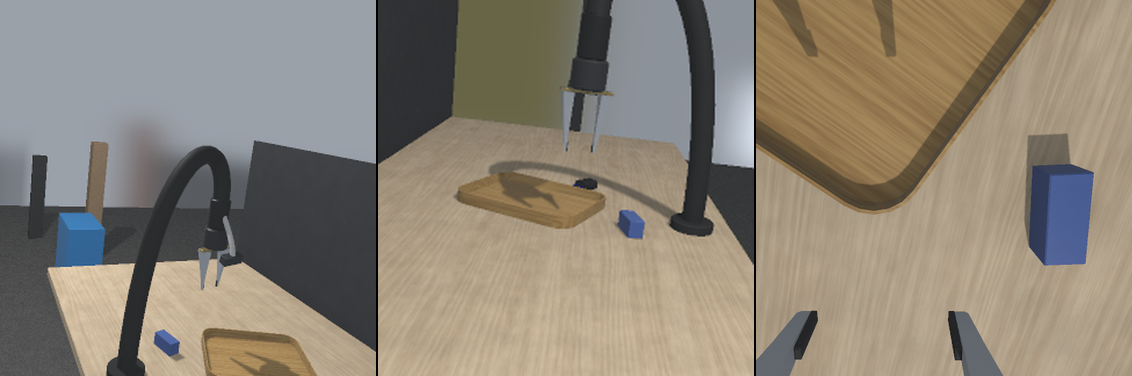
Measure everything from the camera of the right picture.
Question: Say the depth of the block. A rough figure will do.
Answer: approximately 9 inches

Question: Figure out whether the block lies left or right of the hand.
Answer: right

